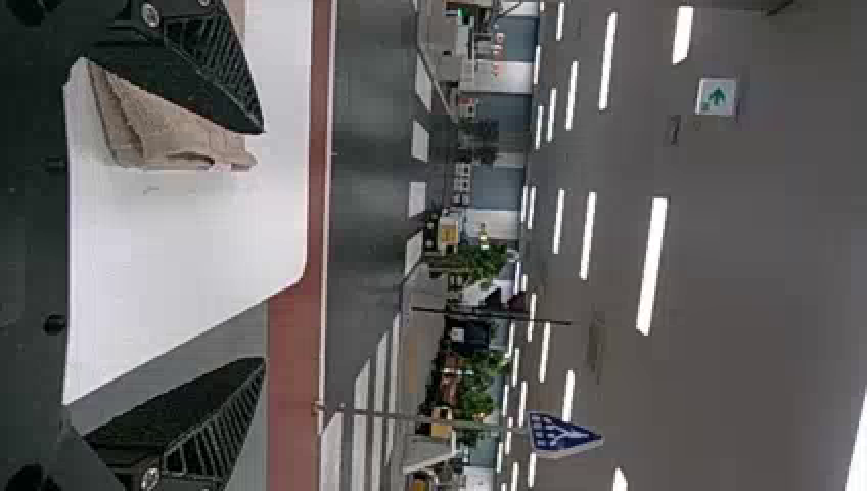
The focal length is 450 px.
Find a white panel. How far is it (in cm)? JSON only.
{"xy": [716, 97], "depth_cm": 283.1}
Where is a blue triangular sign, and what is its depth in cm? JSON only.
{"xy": [563, 434], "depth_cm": 297.3}
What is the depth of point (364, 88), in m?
3.97
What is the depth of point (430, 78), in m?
8.09
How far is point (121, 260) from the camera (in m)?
0.32
